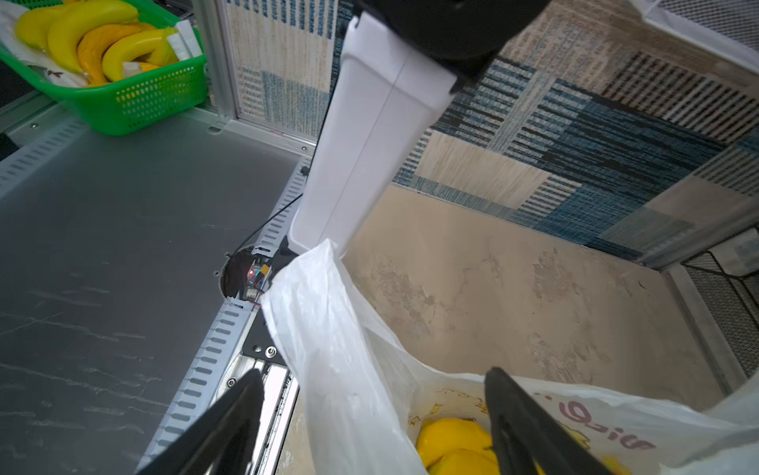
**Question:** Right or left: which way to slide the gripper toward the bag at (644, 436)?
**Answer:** Right.

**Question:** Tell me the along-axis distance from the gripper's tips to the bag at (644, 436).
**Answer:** 0.060 m.

